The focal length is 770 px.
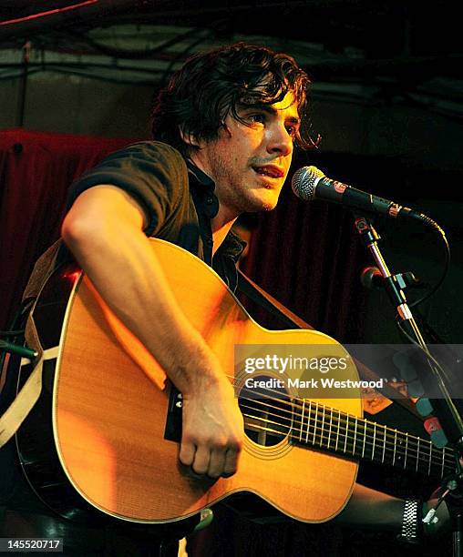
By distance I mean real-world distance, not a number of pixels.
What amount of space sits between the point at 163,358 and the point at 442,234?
85 cm

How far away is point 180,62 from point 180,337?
295 cm

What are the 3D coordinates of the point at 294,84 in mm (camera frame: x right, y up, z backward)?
(204, 625, -2490)

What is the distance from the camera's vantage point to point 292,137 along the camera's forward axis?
8.38 ft

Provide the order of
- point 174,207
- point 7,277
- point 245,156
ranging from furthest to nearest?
point 7,277, point 245,156, point 174,207

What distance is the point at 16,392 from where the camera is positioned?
179 cm

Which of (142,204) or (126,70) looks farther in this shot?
(126,70)

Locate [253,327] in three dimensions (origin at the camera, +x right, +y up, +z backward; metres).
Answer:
(0.06, -0.14, -2.18)

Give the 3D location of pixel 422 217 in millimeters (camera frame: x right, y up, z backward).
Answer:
(507, 163, -2057)

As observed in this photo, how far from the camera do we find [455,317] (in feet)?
13.9

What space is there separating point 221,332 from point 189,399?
0.27 metres

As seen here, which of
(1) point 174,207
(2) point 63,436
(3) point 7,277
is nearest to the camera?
(2) point 63,436

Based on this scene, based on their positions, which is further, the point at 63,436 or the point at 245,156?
the point at 245,156

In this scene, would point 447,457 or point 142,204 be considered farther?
point 447,457

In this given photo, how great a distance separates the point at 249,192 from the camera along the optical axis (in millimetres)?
2314

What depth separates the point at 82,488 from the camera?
5.55ft

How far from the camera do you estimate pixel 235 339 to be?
6.87 feet

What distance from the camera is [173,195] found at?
1929mm

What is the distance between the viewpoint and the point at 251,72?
2.44 meters

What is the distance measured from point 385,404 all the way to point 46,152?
104 inches

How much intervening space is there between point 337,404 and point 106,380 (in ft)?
2.86

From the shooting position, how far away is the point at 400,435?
8.19 ft

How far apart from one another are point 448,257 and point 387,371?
65 cm
